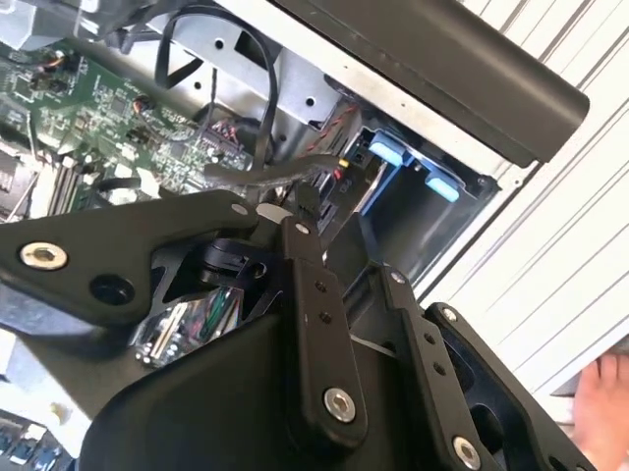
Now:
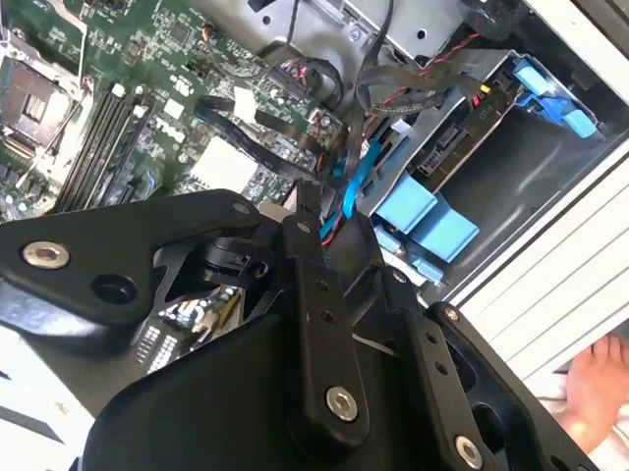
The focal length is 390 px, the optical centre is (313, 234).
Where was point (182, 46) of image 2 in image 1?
[122, 117]
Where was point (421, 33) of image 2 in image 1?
[309, 101]
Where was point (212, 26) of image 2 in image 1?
[145, 97]
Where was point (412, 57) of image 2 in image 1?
[305, 122]
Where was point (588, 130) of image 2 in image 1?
[452, 194]
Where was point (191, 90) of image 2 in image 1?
[136, 155]
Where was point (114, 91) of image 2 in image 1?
[64, 163]
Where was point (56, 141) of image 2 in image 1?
[25, 208]
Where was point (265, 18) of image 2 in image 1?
[196, 84]
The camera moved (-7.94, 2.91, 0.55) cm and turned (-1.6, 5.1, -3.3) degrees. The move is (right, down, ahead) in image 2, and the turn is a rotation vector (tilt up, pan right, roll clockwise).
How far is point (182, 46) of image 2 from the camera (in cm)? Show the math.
In image 1: (122, 117)
Lens distortion: small
Corrected for the turn = (122, 117) rotated by (1.6, -5.1, 3.3) degrees = (83, 86)
Shift in x = 83 − 182 = -99 px
Pixels from centre = 83 − 313 = -230 px
Depth = (focal length × move right − pixels from centre × move ahead) ÷ shift = (390 × (-7.94) − (-230) × 0.55) ÷ (-99) = (-3096.6 − (-126.5)) ÷ (-99) = -2970.1 ÷ (-99) = 30.0 cm
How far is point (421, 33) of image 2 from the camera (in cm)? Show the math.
In image 1: (309, 101)
Lens distortion: small
Corrected for the turn = (309, 101) rotated by (1.6, -5.1, 3.3) degrees = (282, 87)
Shift in x = 282 − 421 = -139 px
Pixels from centre = 282 − 313 = -31 px
Depth = (focal length × move right − pixels from centre × move ahead) ÷ shift = (390 × (-7.94) − (-31) × 0.55) ÷ (-139) = (-3096.6 − (-17.05)) ÷ (-139) = -3079.55 ÷ (-139) = 22.2 cm
